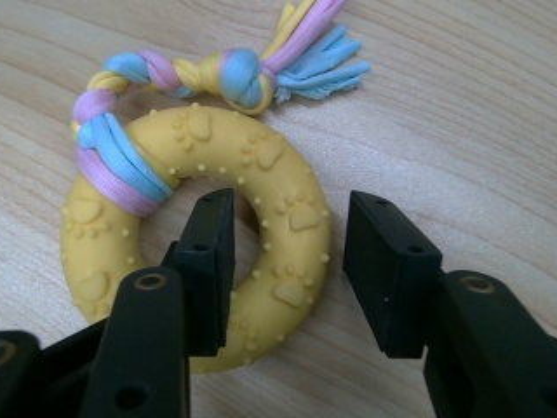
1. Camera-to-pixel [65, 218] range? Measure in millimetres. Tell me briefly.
From where the picture was taken, pixel [65, 218] is about 81 millimetres away.
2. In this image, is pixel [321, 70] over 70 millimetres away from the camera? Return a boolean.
true
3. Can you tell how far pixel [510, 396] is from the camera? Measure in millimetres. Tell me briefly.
Pixel [510, 396] appears at a camera distance of 48 millimetres.
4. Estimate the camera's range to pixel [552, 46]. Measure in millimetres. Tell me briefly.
Measured from the camera, pixel [552, 46] is 128 millimetres away.
